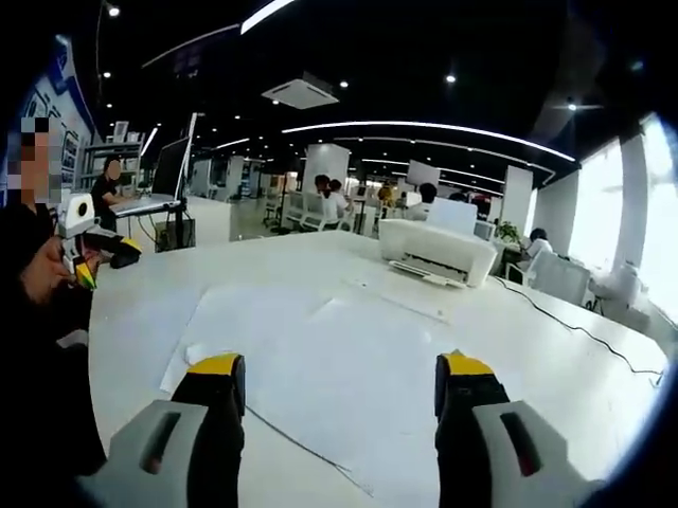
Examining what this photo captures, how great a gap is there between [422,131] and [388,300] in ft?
16.406

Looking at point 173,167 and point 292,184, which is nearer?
point 173,167

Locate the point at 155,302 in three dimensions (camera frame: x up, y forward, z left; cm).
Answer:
(-8.5, 31.1, 35.2)

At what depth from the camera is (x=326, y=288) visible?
0.513 meters

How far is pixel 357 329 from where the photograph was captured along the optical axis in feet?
1.199

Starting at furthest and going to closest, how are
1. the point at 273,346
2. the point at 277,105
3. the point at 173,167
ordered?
1. the point at 277,105
2. the point at 173,167
3. the point at 273,346

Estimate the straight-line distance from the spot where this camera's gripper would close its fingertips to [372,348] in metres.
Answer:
0.215

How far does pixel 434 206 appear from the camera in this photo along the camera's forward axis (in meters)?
0.944

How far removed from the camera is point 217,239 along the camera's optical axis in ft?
6.443

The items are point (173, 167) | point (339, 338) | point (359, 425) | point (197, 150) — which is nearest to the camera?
point (359, 425)

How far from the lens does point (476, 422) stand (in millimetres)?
47

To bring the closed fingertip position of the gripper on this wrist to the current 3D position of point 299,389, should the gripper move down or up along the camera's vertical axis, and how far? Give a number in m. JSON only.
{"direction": "down", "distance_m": 0.099}

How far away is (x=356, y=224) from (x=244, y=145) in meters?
3.500

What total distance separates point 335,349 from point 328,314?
0.100 m

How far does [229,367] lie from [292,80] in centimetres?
335.8

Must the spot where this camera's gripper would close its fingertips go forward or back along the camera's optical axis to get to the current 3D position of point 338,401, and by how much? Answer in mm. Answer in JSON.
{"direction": "forward", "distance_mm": 88}

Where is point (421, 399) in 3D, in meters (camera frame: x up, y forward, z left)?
(-0.177, 0.223, -0.101)

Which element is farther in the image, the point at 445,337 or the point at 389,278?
the point at 389,278

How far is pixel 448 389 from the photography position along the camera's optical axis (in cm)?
7.1

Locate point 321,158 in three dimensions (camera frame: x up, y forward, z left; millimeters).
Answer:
(2368, 4926, 436)

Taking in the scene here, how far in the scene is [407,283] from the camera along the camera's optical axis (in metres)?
0.617

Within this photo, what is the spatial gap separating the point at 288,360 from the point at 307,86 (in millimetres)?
3365

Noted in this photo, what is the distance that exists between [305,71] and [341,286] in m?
3.176

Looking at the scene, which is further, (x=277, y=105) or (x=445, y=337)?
(x=277, y=105)

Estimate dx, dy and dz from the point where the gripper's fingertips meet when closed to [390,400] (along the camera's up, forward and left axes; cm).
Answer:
(-11.6, 9.4, -4.9)

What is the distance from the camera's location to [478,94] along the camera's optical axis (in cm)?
205.7

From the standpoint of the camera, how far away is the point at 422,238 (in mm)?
722
